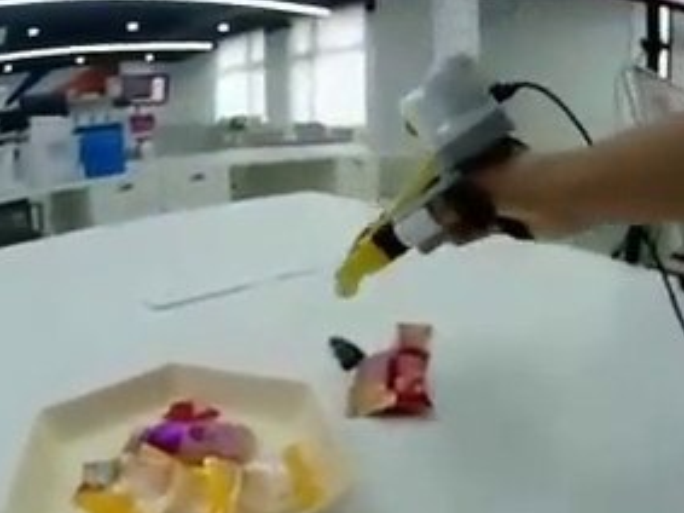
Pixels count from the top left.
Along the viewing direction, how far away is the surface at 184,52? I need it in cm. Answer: 628.8 centimeters
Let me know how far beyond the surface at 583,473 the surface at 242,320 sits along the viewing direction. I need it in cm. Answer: 25.5 centimeters
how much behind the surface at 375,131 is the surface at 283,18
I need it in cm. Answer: 118.5 centimeters
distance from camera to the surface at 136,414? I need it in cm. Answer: 35.0 centimeters
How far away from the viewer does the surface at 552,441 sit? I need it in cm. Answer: 35.1 centimeters
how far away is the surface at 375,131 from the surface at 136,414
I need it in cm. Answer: 486.8 centimeters
